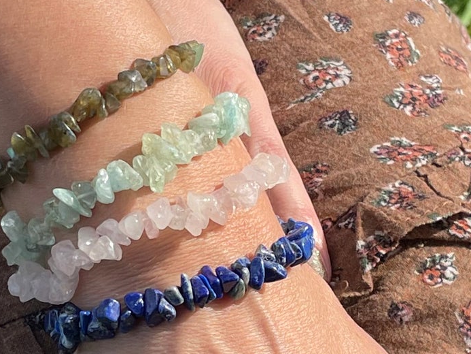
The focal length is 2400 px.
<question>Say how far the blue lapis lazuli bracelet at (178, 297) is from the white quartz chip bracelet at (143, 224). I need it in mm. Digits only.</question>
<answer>19</answer>
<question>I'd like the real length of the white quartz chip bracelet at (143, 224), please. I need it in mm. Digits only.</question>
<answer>69</answer>
